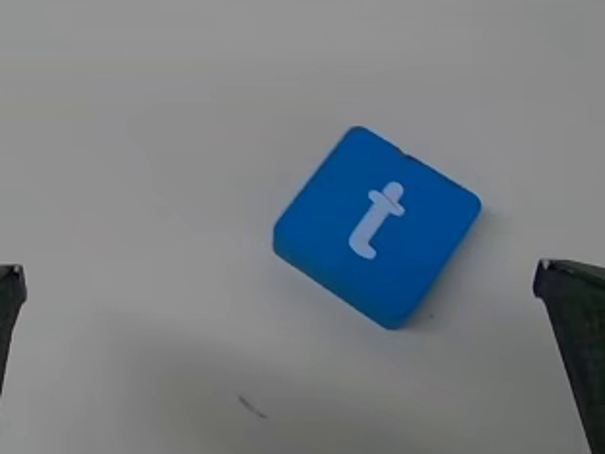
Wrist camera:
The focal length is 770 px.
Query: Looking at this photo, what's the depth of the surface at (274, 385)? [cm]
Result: 14.4 cm.
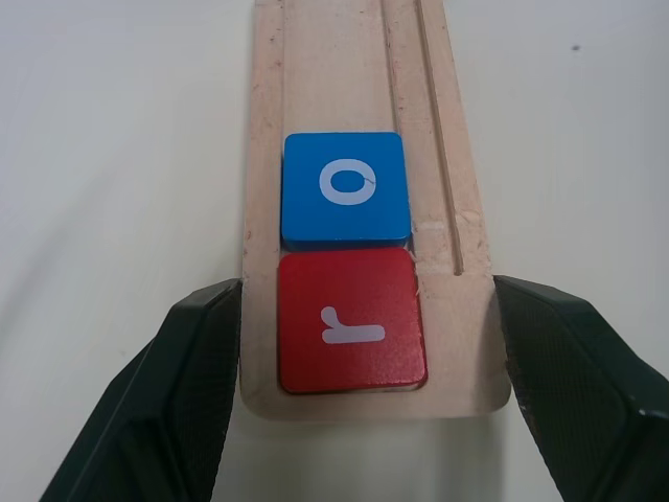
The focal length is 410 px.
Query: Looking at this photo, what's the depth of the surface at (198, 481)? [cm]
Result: 6.8 cm.
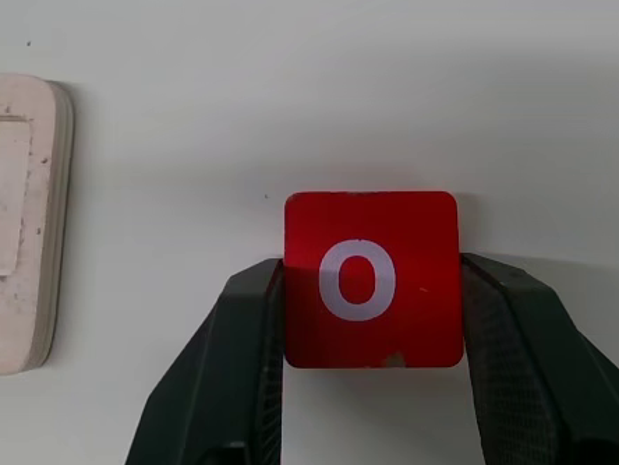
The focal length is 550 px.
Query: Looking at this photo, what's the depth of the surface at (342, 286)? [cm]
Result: 9.4 cm.
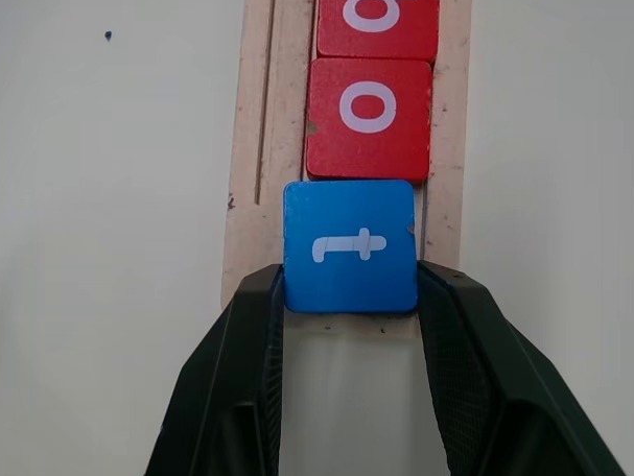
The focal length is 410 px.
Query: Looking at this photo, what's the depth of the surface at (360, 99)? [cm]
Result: 10.2 cm.
